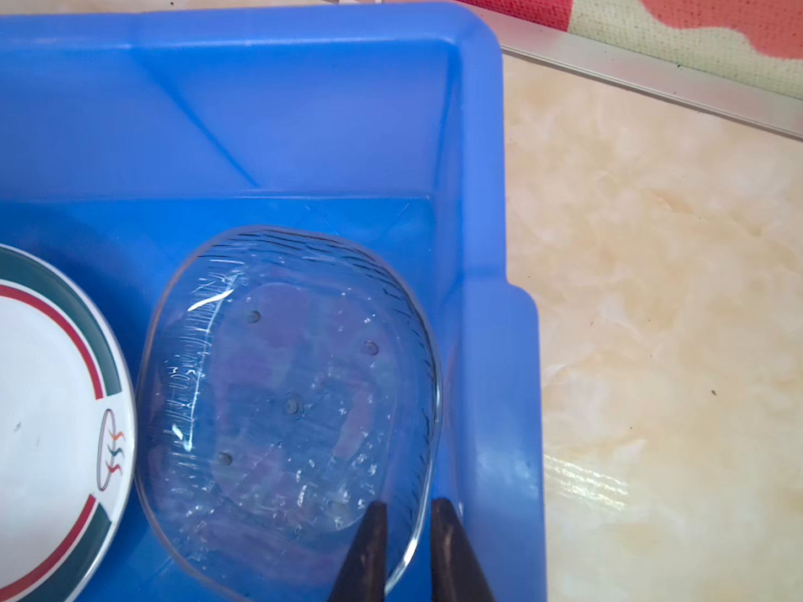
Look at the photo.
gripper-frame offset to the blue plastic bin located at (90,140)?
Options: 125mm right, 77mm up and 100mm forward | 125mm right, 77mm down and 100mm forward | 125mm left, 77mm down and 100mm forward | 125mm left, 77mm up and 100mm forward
125mm left, 77mm up and 100mm forward
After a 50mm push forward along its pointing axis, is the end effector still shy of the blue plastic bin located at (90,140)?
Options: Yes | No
Yes
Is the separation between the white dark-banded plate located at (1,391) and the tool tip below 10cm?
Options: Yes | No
No
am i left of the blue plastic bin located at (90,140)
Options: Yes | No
No
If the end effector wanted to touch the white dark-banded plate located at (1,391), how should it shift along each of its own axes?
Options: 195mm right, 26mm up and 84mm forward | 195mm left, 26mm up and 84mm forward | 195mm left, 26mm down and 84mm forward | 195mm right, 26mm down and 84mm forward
195mm left, 26mm down and 84mm forward
